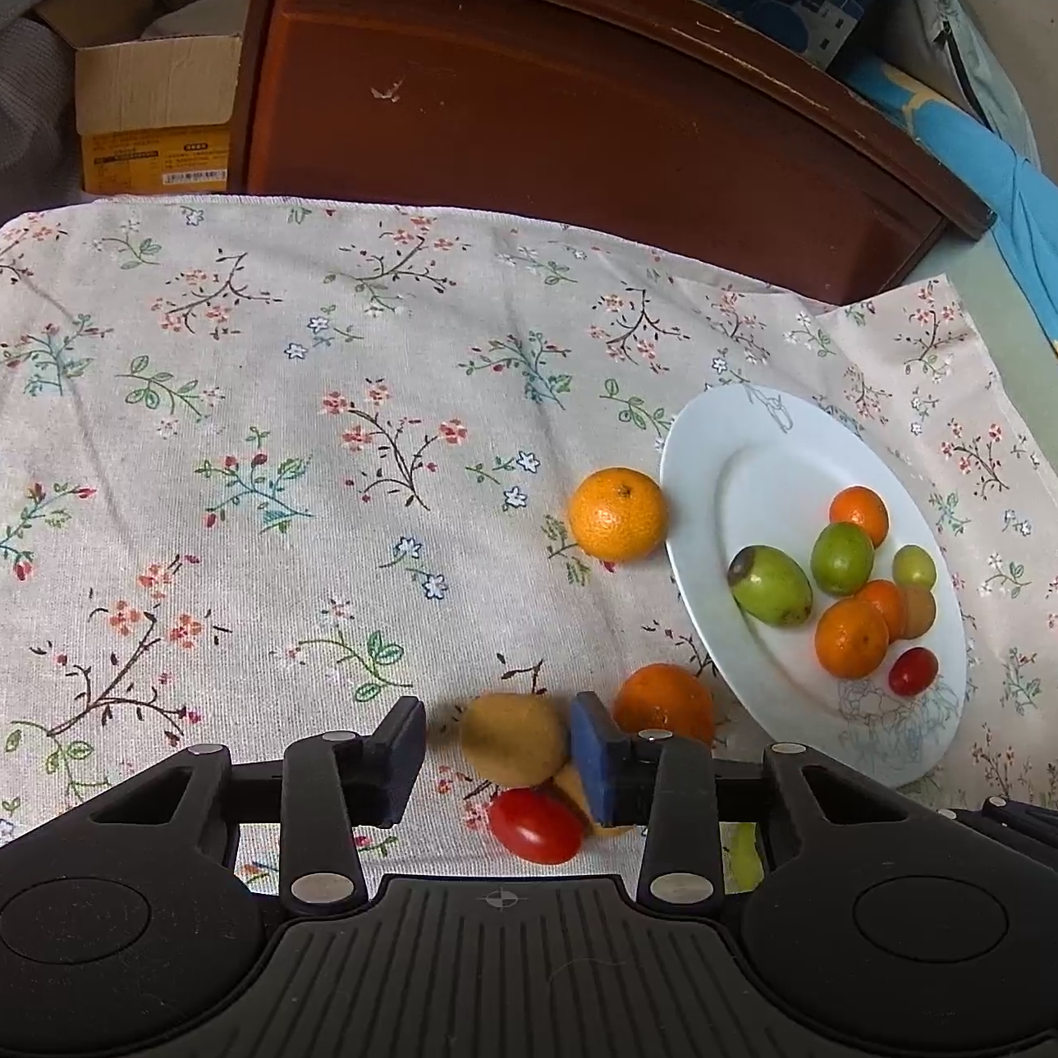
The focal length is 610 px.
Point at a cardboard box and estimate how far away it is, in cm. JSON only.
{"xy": [154, 119], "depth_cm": 28.2}
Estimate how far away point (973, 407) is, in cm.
30.4
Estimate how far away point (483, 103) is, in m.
0.236
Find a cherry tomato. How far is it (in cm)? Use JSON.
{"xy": [533, 827], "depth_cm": 15.2}
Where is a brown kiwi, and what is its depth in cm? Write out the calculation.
Position in the image: (511, 737)
Endpoints: (512, 693), (512, 788)
Span in the image = 788 − 693 = 95 px
True span ≈ 2.7 cm
Distance from the camera = focal length × true span ÷ span in the image = 610 × 2.7 ÷ 95 = 17.3 cm
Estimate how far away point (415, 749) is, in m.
0.135
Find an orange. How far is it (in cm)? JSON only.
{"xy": [663, 703], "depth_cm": 17.3}
